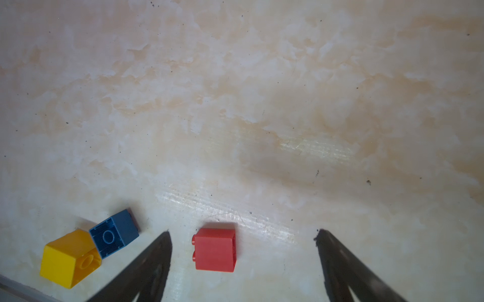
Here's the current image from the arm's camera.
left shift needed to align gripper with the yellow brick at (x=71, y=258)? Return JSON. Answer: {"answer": true}
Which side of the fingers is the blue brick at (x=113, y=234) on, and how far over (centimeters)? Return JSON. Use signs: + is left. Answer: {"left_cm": 13.2}
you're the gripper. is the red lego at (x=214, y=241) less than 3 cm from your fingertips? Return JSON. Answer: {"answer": false}
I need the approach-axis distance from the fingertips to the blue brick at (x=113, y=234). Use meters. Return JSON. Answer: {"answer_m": 0.055}
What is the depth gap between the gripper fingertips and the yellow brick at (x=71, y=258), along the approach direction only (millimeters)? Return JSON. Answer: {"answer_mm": 43}
